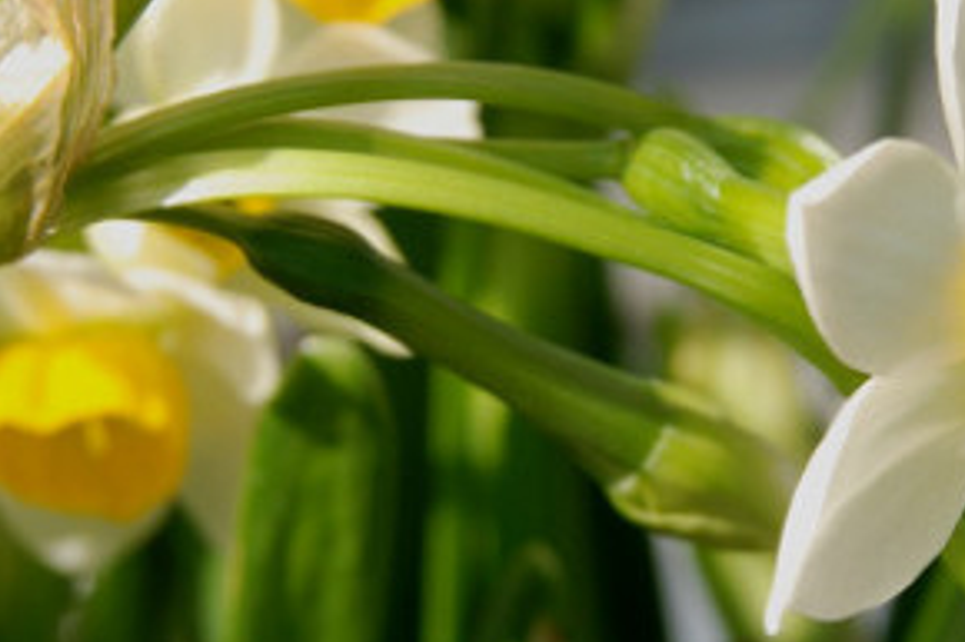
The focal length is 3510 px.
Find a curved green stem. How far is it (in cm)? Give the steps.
Pixel: (447, 194)
Endpoints: (88, 167), (853, 374)
Size in the image = √((853 - 88)² + (374 - 167)²) = 793 px
Physical size ≈ 4.2 cm
Distance from the camera = focal length · physical size / size in the image = 3510 · 4.2 / 793 = 18.6 cm
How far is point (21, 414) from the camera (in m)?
0.23
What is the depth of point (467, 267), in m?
0.26
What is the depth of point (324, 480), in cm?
22.7
